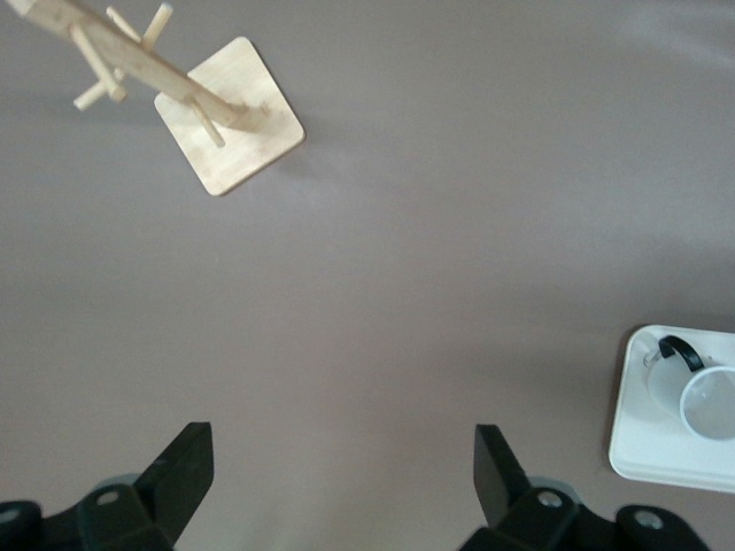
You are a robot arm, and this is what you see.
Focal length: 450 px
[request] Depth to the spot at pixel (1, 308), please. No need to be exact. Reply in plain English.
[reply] The depth of the spot at pixel (1, 308) is 68 centimetres.
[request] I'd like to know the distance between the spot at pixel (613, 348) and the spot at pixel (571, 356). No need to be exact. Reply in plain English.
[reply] A string stretched from the spot at pixel (613, 348) to the spot at pixel (571, 356) would measure 6 centimetres.
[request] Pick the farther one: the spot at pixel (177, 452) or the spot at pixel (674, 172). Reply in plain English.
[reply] Of the spot at pixel (177, 452) and the spot at pixel (674, 172), the more distant from the viewpoint is the spot at pixel (674, 172).
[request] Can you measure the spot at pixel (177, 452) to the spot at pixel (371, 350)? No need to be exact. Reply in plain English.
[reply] A straight line from the spot at pixel (177, 452) to the spot at pixel (371, 350) would be 51 centimetres long.
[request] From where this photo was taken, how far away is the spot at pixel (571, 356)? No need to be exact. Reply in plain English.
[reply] The distance from the camera to the spot at pixel (571, 356) comes out to 62 centimetres.
